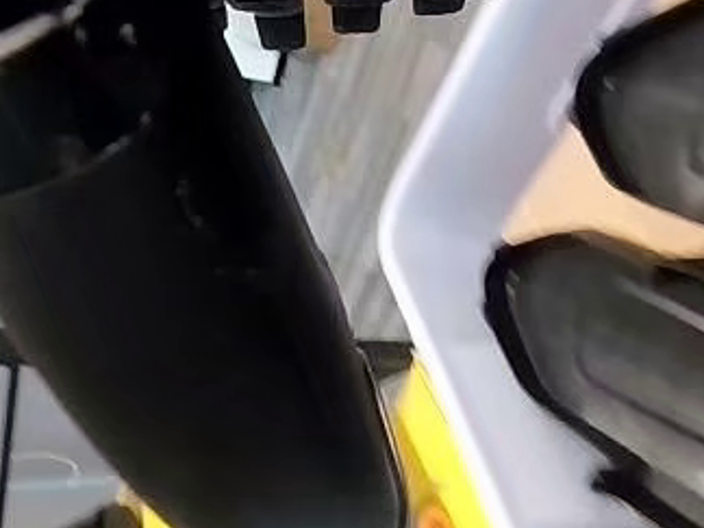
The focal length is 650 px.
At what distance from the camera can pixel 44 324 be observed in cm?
6.7

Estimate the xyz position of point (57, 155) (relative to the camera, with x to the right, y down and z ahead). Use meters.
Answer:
(-0.026, -0.010, 0.055)

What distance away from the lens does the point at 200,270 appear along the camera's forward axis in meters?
0.067

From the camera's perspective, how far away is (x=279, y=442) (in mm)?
84

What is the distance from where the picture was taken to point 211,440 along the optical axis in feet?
0.265

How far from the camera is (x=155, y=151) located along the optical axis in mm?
59

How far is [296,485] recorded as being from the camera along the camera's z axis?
0.089 meters

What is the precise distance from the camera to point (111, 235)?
0.199 ft

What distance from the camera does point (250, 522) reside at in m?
0.092

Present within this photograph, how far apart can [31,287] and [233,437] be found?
3.1 centimetres

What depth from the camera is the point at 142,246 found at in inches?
2.45

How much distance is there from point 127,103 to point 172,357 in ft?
0.096

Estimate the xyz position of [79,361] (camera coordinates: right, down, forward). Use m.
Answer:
(-0.030, 0.011, 0.070)

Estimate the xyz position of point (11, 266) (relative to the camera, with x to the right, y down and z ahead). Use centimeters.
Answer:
(-3.3, 0.0, 6.1)

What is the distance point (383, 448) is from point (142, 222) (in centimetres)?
5.5
